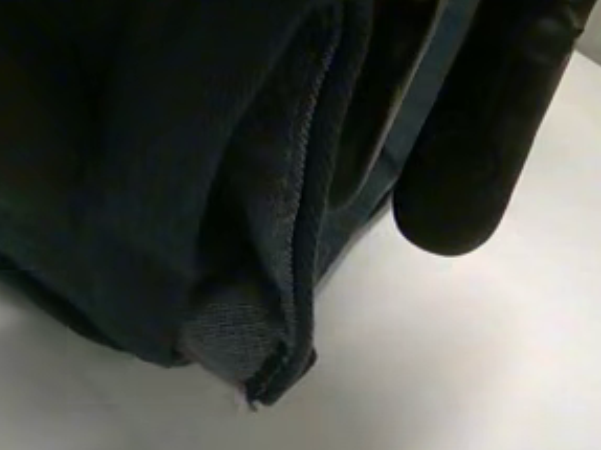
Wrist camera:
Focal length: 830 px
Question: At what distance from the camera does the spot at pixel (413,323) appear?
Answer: approximately 218mm

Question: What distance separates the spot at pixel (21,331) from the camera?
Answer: approximately 155mm

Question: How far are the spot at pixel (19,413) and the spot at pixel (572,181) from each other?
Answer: approximately 288mm

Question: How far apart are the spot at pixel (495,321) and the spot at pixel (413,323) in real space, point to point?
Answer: approximately 32mm

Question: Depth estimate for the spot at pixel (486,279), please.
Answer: approximately 256mm

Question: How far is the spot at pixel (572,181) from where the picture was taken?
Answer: approximately 371mm

